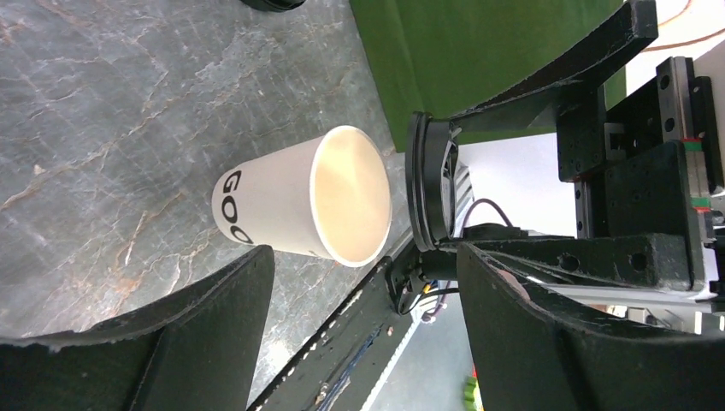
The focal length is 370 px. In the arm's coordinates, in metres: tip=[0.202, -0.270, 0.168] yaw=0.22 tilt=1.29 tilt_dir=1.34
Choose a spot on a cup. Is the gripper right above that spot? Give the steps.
Cup: at (300, 200)
Going straight down, the gripper lands at: (157, 258)
Offset right in the picture ~ 0.024 m
Offset up in the picture ~ 0.030 m
Picture right, in the arm's axes = (cos(yaw), sin(yaw)) = (cos(0.22), sin(0.22)) = (0.976, 0.218)
Picture up, in the arm's axes = (-sin(yaw), cos(yaw)) = (-0.218, 0.976)
Move = offset right * picture right + offset up * picture up = 0.024 * (0.976, 0.218) + 0.030 * (-0.218, 0.976) = (0.017, 0.035) m
New position = tip + move = (0.202, -0.270) + (0.017, 0.035) = (0.219, -0.235) m
Length of the move = sqrt(0.017**2 + 0.035**2) = 0.039 m
Lined up (within 0.02 m)? 0.039 >= 0.02, so no
